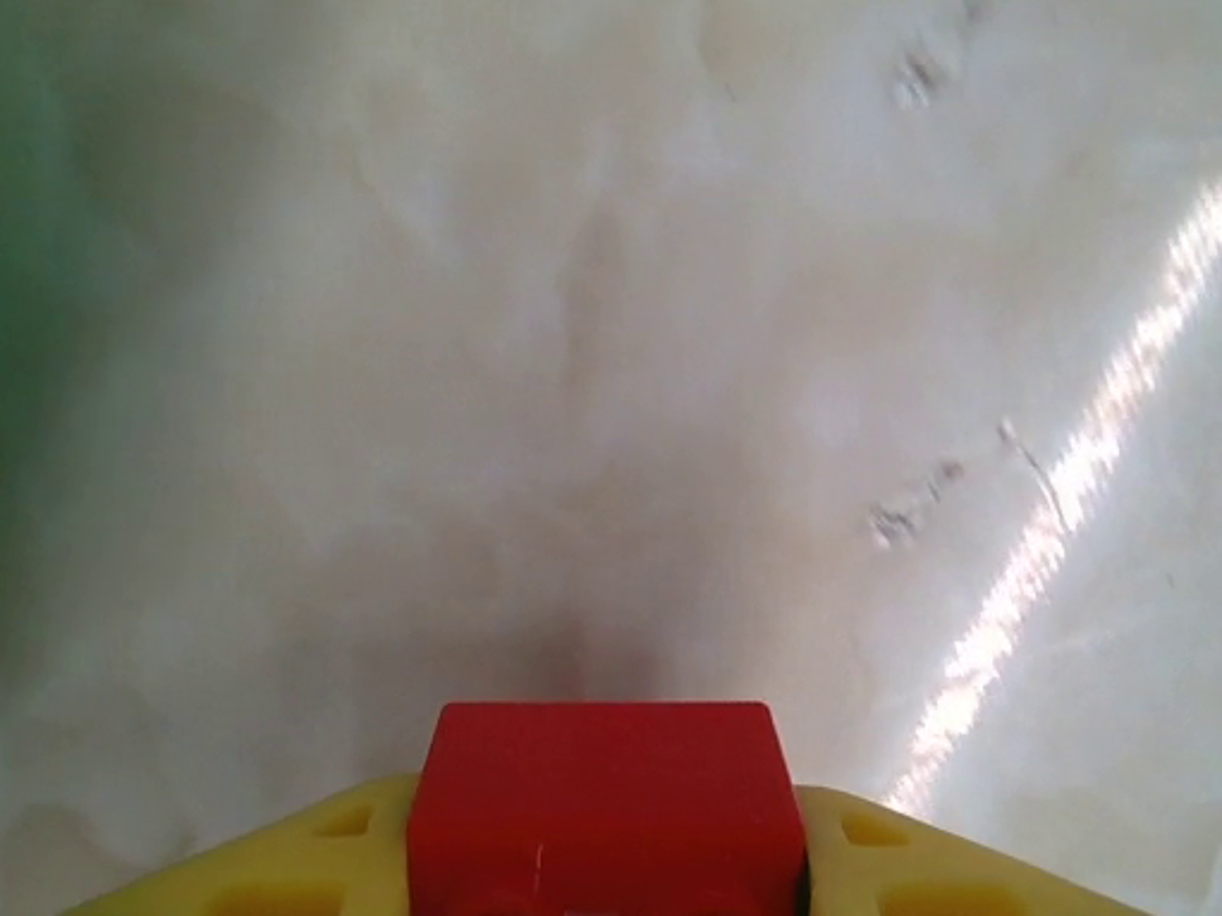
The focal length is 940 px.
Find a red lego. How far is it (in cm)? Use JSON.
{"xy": [558, 814], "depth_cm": 7.2}
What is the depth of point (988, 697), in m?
0.12
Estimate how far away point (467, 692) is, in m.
0.12
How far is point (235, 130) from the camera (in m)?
0.11
